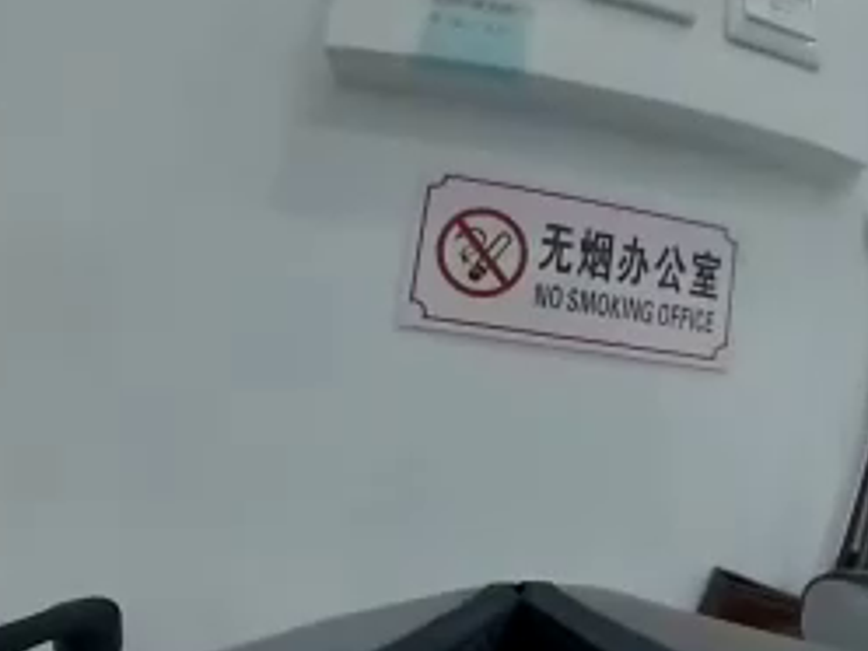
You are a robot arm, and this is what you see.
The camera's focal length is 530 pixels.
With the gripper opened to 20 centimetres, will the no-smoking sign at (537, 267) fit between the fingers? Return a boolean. True
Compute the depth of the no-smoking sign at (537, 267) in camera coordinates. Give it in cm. 38.0 centimetres.
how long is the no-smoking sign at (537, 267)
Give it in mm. 242 millimetres.
